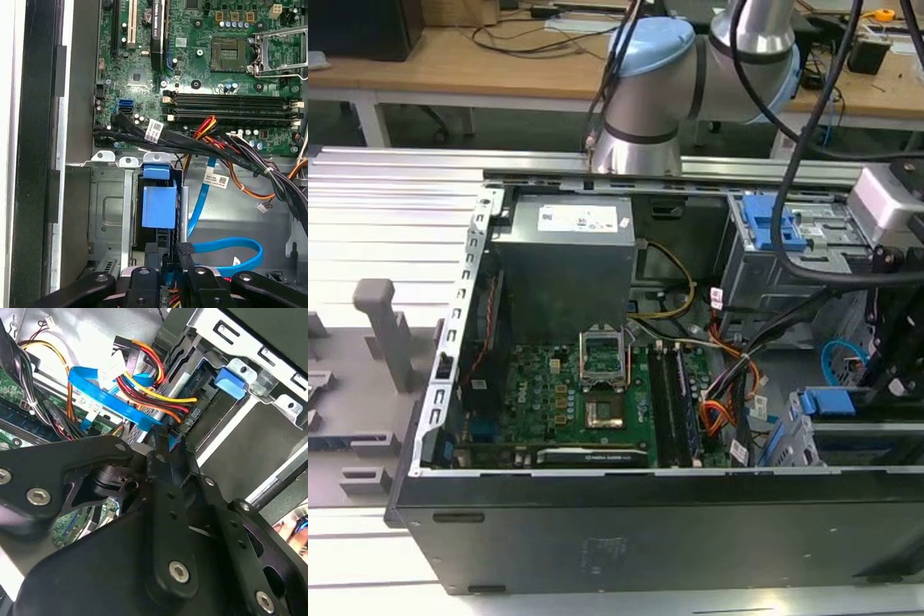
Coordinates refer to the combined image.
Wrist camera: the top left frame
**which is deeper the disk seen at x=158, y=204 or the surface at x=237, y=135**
The surface at x=237, y=135

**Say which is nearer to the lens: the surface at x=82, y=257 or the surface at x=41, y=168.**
The surface at x=41, y=168

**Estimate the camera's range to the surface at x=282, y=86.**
302 mm

